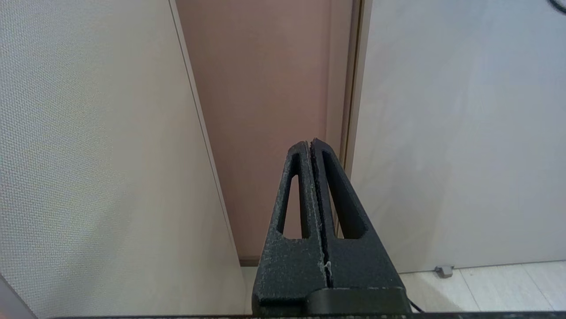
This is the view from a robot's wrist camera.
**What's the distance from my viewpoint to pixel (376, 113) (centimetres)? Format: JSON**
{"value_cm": 53.8}

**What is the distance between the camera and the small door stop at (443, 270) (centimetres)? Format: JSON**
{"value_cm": 82.2}

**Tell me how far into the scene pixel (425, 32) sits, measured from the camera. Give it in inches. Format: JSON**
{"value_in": 17.6}

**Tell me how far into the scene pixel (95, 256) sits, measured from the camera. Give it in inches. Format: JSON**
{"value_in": 9.3}

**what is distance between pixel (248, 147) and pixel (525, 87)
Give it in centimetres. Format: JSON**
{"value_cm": 55.1}

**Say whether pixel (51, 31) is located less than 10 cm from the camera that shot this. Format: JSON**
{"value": false}

